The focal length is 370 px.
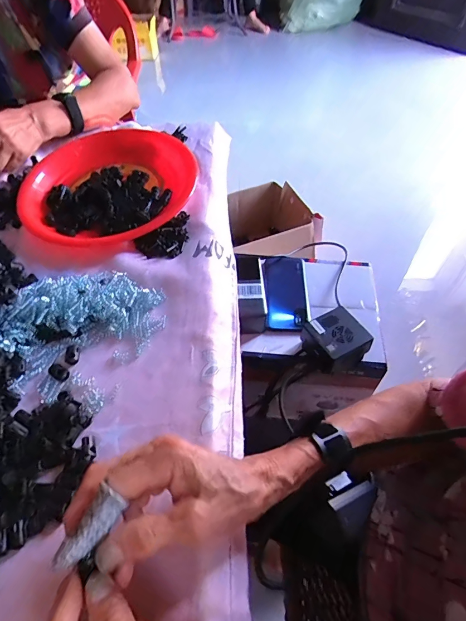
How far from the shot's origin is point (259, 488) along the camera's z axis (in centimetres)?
25.8

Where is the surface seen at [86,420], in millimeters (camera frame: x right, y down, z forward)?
(-137, 103, 344)

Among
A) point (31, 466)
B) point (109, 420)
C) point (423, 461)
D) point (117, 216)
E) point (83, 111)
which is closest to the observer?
point (31, 466)

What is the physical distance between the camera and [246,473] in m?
0.265

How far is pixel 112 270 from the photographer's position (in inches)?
18.12

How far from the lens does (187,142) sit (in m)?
0.681

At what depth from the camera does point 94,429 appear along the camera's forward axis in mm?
342

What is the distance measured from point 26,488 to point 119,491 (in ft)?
0.418

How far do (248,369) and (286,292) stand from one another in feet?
0.495

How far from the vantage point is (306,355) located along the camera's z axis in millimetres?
564

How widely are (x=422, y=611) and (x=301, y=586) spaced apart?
21.4 cm

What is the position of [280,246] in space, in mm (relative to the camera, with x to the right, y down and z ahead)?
(133, -180, 1034)

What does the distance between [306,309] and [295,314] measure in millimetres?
30

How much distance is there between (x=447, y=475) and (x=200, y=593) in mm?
261

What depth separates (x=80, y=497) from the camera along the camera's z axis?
0.813ft

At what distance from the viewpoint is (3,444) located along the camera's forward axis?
326mm

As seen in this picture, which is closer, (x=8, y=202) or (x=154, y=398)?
(x=154, y=398)

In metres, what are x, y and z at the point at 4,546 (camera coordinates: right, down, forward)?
(-0.176, 0.182, 0.283)

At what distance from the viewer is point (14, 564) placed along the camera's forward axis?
0.916 ft

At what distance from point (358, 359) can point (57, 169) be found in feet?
1.809

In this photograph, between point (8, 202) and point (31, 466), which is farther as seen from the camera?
point (8, 202)

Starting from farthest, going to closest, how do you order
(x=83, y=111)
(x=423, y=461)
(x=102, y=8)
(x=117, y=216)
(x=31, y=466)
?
(x=102, y=8) > (x=83, y=111) > (x=117, y=216) > (x=423, y=461) > (x=31, y=466)

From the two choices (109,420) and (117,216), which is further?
(117,216)
